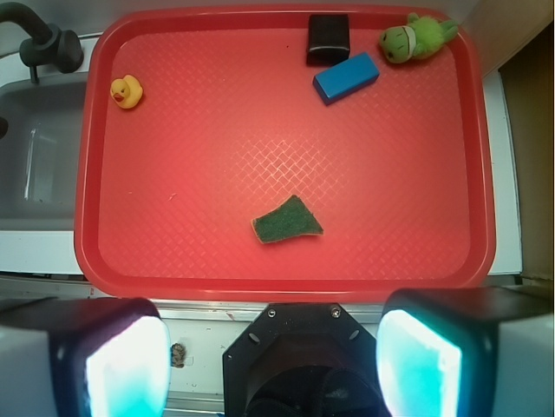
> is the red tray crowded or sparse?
sparse
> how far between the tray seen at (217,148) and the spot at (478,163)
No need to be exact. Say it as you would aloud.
Twenty-seven centimetres.
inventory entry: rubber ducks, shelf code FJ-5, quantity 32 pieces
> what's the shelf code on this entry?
FJ-5
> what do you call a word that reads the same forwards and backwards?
it's called a palindrome.
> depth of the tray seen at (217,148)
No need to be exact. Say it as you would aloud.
Thirty-one centimetres.
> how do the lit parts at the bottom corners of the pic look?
overexposed, with a cyan-white glow
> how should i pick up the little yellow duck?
pinch its body gently
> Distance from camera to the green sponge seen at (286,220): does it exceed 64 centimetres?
No.
